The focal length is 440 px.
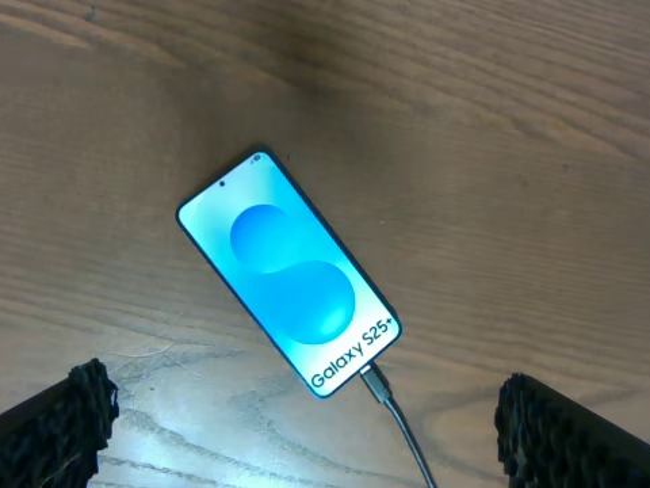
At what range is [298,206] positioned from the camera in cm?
28.8

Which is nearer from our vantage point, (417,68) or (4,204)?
(4,204)

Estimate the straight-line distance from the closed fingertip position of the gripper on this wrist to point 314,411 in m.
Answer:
0.21

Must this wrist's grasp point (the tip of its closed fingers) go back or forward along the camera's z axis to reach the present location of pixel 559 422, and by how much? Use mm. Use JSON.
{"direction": "back", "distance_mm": 18}

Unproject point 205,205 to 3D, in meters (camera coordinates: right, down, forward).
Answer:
(-0.077, -0.025, 0.278)

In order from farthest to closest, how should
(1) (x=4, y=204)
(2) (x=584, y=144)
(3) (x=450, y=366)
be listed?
(2) (x=584, y=144) > (3) (x=450, y=366) > (1) (x=4, y=204)

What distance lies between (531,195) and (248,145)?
21.2cm

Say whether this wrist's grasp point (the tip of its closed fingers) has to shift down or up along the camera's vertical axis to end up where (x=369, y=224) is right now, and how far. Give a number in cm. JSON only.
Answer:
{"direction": "up", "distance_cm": 4.7}

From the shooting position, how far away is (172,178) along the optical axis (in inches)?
11.12

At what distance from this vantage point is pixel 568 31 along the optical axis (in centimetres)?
35.1

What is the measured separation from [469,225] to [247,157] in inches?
6.50

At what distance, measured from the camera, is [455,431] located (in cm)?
31.2

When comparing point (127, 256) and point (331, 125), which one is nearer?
point (127, 256)

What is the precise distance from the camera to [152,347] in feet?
0.90

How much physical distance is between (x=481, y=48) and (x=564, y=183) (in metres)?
0.12

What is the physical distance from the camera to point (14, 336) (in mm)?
258

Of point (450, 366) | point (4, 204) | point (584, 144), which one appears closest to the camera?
point (4, 204)

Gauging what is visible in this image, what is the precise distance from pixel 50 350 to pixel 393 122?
271 millimetres

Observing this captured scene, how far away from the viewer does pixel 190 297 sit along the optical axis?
28.0 cm

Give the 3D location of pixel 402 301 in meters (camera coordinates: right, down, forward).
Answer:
(0.054, 0.040, 0.310)

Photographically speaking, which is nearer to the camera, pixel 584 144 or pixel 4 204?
pixel 4 204

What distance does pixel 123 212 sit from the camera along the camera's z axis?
27.5cm

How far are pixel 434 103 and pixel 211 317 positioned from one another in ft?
0.71

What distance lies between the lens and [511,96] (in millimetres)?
337

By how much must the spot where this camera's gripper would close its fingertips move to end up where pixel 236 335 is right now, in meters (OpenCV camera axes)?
(-0.053, 0.026, 0.190)

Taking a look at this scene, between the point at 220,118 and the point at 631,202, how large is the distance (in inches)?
12.62

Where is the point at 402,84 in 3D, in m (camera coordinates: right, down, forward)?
(0.056, -0.115, 0.320)
